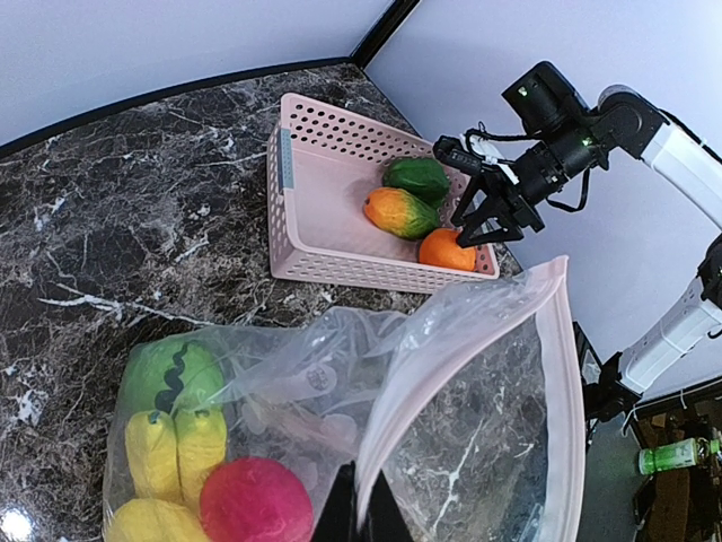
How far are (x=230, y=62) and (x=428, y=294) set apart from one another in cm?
44.2

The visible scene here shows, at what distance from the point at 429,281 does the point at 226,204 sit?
25.4 cm

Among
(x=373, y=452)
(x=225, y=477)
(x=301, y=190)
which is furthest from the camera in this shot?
(x=301, y=190)

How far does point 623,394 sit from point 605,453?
0.796 ft

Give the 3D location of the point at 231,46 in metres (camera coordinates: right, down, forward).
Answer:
(-0.169, -0.320, 0.467)

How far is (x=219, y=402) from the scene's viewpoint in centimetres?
26.4

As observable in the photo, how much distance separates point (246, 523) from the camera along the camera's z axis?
0.647 ft

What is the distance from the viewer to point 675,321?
392mm

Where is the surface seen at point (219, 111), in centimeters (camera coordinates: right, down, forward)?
(-17.2, -21.0, 45.5)

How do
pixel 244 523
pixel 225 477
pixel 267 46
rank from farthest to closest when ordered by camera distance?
pixel 267 46 > pixel 225 477 > pixel 244 523

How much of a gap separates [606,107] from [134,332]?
49.6 centimetres

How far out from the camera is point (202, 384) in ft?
0.854

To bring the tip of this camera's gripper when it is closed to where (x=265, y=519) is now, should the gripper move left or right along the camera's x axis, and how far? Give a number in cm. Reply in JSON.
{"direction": "left", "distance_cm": 5.5}

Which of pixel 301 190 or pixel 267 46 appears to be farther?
pixel 267 46

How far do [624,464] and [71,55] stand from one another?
1.170 m

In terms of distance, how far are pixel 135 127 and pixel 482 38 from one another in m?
0.582

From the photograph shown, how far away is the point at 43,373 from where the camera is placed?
9.53 inches

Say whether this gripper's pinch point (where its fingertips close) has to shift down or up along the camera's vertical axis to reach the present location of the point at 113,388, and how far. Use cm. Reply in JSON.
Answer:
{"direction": "down", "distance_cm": 4.3}

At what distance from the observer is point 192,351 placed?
0.903ft

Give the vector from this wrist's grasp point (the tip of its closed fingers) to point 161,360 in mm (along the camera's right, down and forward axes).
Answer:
(-143, 11, 167)

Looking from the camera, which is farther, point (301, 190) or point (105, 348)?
point (301, 190)

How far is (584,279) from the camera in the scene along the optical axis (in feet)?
2.210

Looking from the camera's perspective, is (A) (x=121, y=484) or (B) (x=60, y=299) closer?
(A) (x=121, y=484)

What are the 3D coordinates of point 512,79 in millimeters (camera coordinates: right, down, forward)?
(286, -343, 588)

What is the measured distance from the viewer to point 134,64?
36.7cm

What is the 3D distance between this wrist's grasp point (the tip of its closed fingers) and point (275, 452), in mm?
188

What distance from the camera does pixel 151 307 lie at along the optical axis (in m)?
0.320
